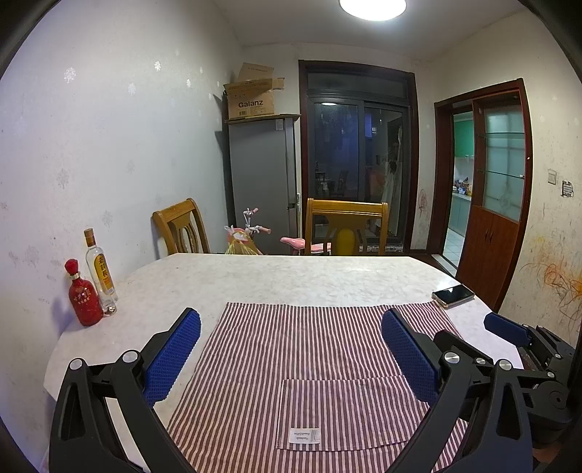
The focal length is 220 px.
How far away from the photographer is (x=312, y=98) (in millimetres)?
2274

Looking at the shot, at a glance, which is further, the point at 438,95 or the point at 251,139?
the point at 438,95

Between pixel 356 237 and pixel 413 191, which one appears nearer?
pixel 356 237

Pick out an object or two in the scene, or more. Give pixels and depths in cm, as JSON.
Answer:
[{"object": "small white label", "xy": [305, 436], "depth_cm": 24.9}, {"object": "phone", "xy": [453, 294], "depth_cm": 56.0}, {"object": "striped cloth", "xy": [320, 349], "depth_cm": 43.2}, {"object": "marble table", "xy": [276, 280], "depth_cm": 71.8}]

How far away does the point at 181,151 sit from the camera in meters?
1.156

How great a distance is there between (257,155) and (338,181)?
1.267 metres

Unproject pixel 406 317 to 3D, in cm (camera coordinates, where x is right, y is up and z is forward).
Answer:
(30.3, -18.6, 50.6)

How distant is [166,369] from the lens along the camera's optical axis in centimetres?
7.7

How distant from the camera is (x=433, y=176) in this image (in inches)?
94.26

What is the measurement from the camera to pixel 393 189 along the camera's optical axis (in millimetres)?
2773

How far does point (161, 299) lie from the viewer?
595 millimetres

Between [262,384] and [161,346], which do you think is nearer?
[161,346]

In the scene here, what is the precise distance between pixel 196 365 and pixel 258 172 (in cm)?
172.5

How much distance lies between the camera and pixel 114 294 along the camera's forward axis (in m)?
0.552

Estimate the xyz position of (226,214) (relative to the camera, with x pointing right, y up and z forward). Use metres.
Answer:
(-0.597, 0.296, 2.035)

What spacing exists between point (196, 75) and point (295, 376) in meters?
1.770

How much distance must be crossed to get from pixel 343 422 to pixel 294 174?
1.826 m

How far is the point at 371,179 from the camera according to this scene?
9.002ft
